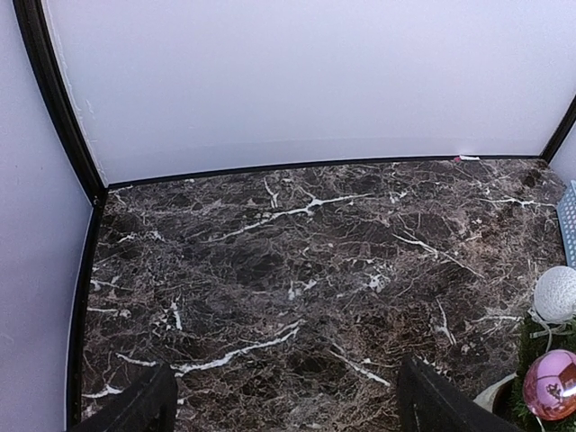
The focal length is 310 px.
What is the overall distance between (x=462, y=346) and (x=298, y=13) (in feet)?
1.672

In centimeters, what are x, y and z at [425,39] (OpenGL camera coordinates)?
(24.3, 29.9, -42.0)

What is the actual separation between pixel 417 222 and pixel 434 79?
0.270m

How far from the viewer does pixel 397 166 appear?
56.9cm

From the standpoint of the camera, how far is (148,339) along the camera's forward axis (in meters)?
0.333

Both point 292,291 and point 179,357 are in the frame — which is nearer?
point 179,357

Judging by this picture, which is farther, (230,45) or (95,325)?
(230,45)

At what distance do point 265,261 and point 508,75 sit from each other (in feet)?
2.074

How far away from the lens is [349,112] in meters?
0.519

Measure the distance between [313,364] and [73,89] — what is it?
0.515 m

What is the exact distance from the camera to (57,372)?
29.0cm

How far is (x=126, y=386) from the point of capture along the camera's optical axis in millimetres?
292

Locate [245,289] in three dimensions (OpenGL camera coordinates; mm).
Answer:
(-45, -93, -390)

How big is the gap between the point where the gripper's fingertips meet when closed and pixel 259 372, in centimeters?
25.9

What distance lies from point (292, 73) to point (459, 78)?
1.089 feet

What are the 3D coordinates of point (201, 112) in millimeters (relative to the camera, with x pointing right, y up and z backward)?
(-127, 167, -466)

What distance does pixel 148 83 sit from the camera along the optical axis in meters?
0.406

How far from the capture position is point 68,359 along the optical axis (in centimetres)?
31.9

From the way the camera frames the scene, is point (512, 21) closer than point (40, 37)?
No

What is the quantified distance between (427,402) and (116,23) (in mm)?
487

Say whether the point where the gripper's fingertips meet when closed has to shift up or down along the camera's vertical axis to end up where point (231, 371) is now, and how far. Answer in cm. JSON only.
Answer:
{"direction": "down", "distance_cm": 12.1}

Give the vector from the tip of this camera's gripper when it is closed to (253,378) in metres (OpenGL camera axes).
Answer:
(-0.033, -0.127, -0.222)

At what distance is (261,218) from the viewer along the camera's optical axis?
468mm

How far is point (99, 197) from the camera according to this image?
506 millimetres

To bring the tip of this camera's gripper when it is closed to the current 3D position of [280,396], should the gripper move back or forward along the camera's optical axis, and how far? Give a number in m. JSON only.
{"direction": "forward", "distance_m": 0.210}
